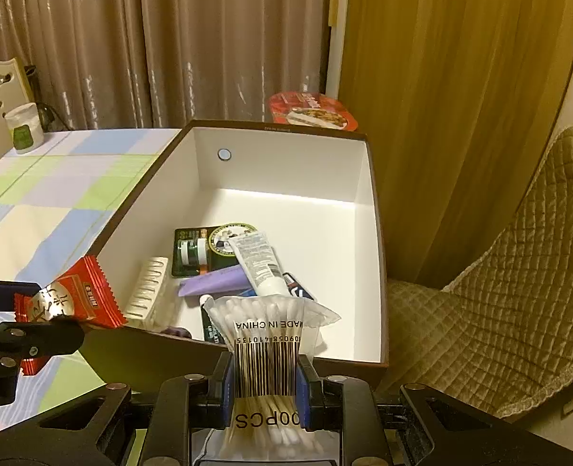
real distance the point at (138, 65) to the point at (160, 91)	0.6 feet
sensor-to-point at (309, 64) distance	4.5 feet
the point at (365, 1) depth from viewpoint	1.8 feet
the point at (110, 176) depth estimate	1.9 feet
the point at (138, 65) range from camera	4.6 feet
